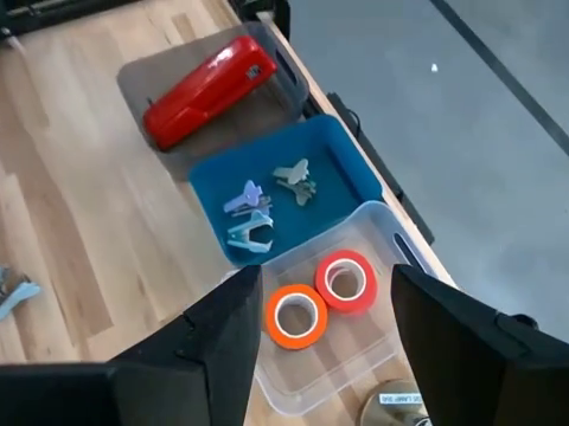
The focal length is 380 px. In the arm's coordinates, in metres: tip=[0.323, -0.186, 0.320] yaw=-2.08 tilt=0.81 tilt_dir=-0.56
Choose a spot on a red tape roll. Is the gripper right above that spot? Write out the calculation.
Red tape roll: pixel (345, 260)
Going straight down, the gripper lands at: (290, 362)
Offset right in the picture ≈ 0.055 m
Offset up in the picture ≈ 0.097 m
Picture right, in the arm's axes = (cos(yaw), sin(yaw)) = (cos(-2.08), sin(-2.08)) = (-0.487, -0.873)
Picture up, in the arm's axes = (-sin(yaw), cos(yaw)) = (0.873, -0.487)
Move = offset right * picture right + offset up * picture up = 0.055 * (-0.487, -0.873) + 0.097 * (0.873, -0.487) = (0.058, -0.095) m
Goal = tip + move = (0.323, -0.186) + (0.058, -0.095) = (0.381, -0.281) m
Length of the move = sqrt(0.058^2 + (-0.095)^2) = 0.111 m
Lined up (within 0.02 m)? 0.111 >= 0.02, so no
